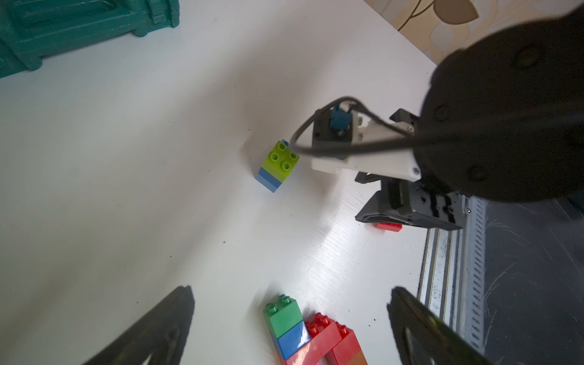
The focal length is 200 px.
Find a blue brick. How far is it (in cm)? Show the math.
Location: (295, 338)
Endpoints: (276, 348), (308, 333)
Size in pixels = sqrt((308 - 276)^2 + (348 - 333)^2) = 35 px
Physical size ≈ 3.4 cm
Distance from the camera = focal length * physical size / size in pixels = 200 * 3.4 / 35 = 19.4 cm
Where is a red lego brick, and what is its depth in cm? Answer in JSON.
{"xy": [347, 347], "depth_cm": 21.8}
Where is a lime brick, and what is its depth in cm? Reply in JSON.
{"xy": [283, 314], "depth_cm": 20.5}
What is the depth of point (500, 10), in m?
0.487
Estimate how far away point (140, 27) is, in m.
0.266
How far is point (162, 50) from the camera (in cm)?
28.6
